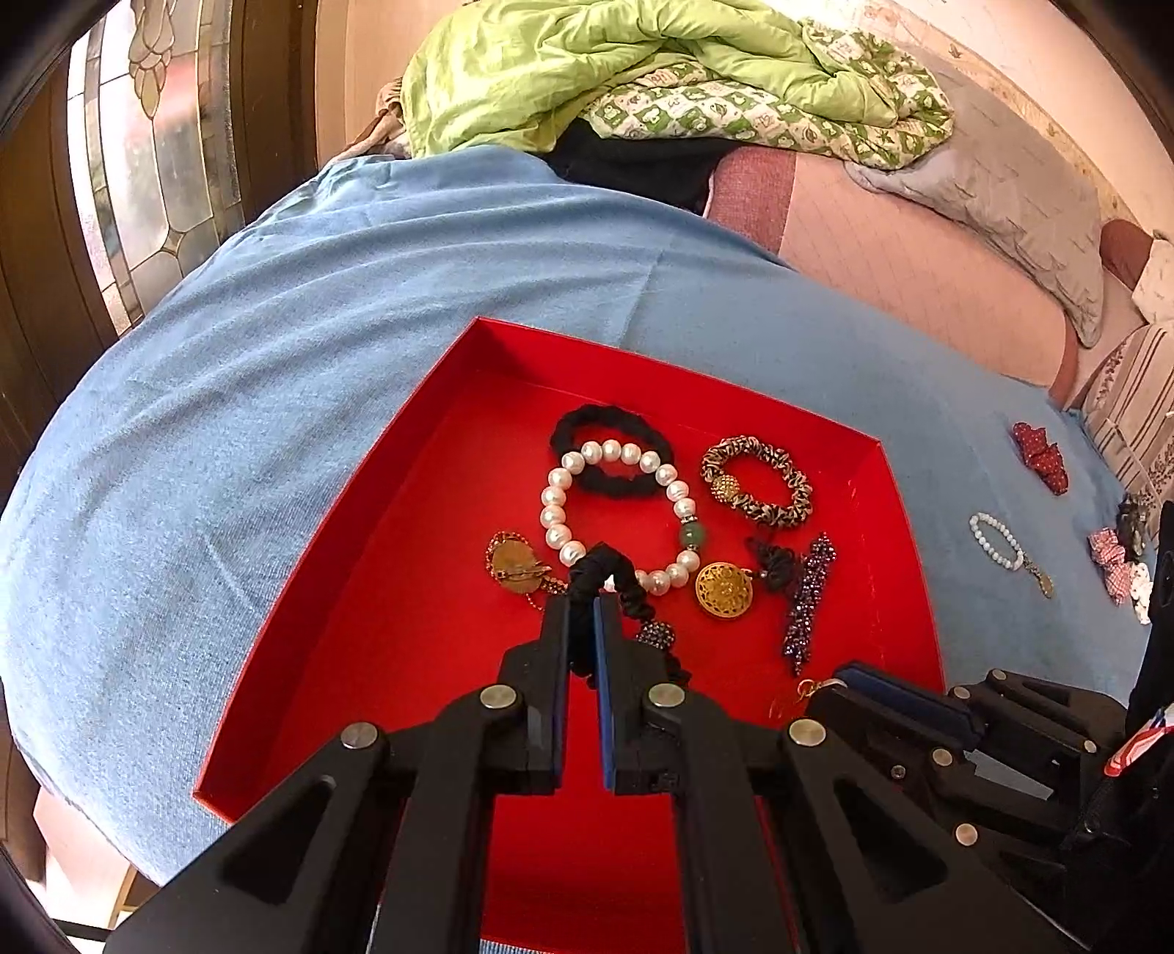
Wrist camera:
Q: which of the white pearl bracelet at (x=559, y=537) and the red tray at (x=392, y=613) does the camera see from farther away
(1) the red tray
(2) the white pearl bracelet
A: (2) the white pearl bracelet
